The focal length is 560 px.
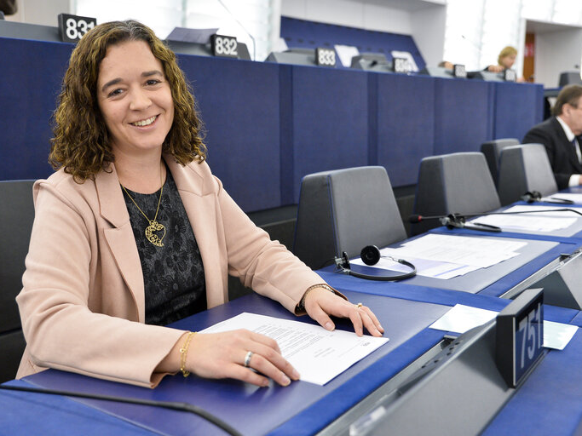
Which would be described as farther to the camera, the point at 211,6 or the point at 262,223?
the point at 211,6

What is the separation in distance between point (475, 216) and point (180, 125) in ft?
4.32

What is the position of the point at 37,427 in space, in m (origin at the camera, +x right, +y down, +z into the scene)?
(-0.31, 0.25, 0.68)

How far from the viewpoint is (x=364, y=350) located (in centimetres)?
89

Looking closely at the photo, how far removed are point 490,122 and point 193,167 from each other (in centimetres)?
408

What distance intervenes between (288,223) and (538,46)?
1181 cm

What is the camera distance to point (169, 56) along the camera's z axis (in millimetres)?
1242

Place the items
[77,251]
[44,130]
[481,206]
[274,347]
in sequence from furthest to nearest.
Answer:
[481,206] > [44,130] > [77,251] > [274,347]

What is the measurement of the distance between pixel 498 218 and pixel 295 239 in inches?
31.8

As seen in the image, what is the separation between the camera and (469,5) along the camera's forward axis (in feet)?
33.0

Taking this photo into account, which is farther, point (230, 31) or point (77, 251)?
point (230, 31)

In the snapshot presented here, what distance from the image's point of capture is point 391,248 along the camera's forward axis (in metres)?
1.64

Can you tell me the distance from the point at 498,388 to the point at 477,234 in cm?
111

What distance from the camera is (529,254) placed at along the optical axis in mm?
1509

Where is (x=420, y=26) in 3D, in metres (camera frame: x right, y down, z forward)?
(2.26, -3.33, 9.70)

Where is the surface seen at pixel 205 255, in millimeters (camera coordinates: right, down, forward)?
(-189, 84, 1245)

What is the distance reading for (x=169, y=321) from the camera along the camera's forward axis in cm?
122

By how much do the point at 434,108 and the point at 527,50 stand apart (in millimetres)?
9614

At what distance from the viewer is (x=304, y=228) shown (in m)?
1.78

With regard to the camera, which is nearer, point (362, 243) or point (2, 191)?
point (2, 191)

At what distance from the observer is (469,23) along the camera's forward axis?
33.5ft

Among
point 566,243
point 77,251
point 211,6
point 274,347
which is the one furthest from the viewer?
point 211,6

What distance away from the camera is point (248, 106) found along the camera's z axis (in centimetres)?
282
